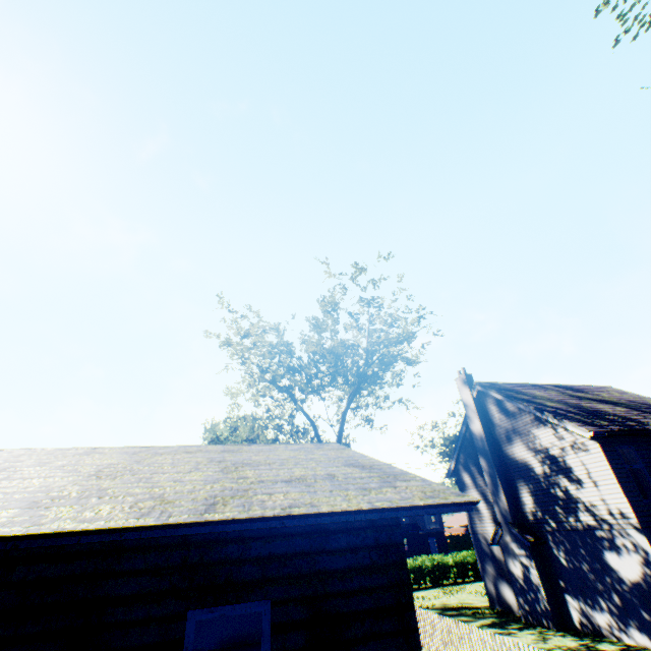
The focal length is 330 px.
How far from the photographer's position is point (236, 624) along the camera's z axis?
12.3 m

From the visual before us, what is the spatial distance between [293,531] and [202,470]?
230 centimetres

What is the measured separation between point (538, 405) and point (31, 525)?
18.9m

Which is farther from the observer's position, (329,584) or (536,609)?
(536,609)

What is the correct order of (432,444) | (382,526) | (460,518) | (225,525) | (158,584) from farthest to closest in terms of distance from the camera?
1. (460,518)
2. (432,444)
3. (382,526)
4. (158,584)
5. (225,525)

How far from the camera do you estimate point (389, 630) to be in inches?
177

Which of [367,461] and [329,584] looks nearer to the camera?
[329,584]

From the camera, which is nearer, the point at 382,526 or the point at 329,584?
the point at 329,584

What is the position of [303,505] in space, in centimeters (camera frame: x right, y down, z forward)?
(-28, 228, 412)

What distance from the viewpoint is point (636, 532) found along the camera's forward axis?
12.0 meters

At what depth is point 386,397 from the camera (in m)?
27.5

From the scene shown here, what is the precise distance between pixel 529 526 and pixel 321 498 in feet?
56.9

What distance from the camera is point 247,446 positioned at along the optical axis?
32.1ft

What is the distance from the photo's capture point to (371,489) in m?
4.90

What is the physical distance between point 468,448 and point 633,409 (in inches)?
342

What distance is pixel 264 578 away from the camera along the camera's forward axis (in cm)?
447

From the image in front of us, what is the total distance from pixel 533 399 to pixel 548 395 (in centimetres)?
205

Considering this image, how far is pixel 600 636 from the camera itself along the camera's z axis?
1281cm

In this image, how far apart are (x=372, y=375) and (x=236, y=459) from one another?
20403 mm

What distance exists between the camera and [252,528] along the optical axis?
372 cm

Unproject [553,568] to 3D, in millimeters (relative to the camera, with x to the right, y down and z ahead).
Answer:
(10408, 11057, 14836)

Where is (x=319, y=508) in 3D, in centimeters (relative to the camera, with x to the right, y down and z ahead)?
(-7, 225, 401)

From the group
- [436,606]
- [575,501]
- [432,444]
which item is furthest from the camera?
[432,444]
